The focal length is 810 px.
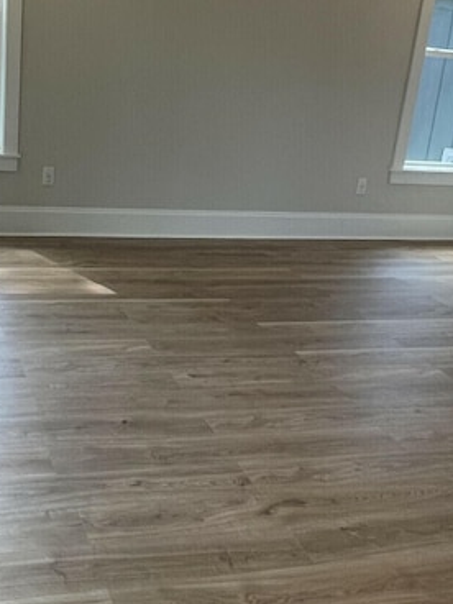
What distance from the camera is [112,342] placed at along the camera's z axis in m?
3.58

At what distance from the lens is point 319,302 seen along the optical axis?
448 cm

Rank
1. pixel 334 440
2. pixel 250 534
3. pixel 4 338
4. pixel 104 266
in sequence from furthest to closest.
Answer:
pixel 104 266 → pixel 4 338 → pixel 334 440 → pixel 250 534

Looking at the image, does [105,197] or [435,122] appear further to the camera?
[435,122]

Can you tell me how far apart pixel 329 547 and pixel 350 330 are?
1901 millimetres

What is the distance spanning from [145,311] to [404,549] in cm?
202

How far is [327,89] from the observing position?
18.4 ft

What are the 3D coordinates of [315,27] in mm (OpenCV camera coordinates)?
(576, -1808, 5433)

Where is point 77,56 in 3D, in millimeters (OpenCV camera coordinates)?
(-913, -1495, 4903)

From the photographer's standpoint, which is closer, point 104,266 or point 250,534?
point 250,534

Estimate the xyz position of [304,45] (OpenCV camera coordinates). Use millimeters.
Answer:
(502, -1695, 5444)

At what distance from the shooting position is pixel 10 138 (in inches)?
193

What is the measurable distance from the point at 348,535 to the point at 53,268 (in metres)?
2.71

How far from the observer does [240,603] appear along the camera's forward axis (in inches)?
79.7

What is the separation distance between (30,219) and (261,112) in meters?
1.70

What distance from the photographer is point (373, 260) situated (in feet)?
18.1

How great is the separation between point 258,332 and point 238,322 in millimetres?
144

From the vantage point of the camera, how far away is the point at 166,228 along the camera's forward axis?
215 inches

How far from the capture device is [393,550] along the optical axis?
2338 millimetres

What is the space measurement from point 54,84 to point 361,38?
6.94ft

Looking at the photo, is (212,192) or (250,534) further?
(212,192)

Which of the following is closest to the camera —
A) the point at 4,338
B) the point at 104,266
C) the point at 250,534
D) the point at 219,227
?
the point at 250,534

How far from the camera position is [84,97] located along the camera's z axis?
4.99 metres
